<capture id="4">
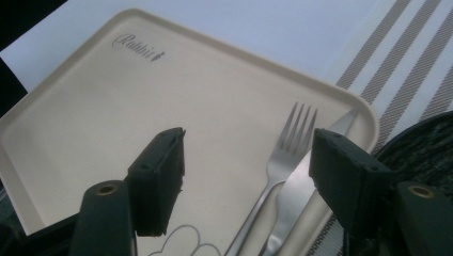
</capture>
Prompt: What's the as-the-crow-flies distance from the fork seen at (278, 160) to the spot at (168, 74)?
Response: It's about 0.164 meters.

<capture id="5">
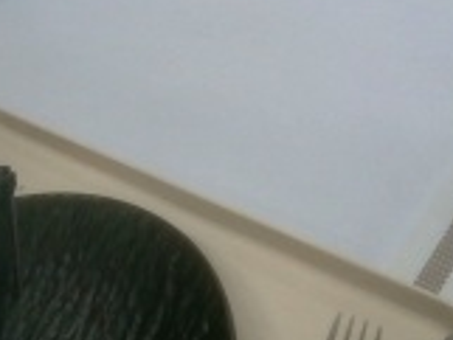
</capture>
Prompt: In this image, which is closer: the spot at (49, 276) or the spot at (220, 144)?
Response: Should be the spot at (49, 276).

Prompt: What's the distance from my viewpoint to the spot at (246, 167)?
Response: 0.353 meters or so.

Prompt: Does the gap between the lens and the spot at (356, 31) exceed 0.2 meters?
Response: yes

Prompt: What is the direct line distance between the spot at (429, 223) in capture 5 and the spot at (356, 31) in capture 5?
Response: Somewhere around 0.191 meters.

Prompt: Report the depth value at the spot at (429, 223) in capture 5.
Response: Maybe 0.303 meters.

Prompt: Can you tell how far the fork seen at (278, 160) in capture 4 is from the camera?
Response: It's 0.188 meters away.

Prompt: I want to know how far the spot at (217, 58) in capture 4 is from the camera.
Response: 0.260 meters or so.

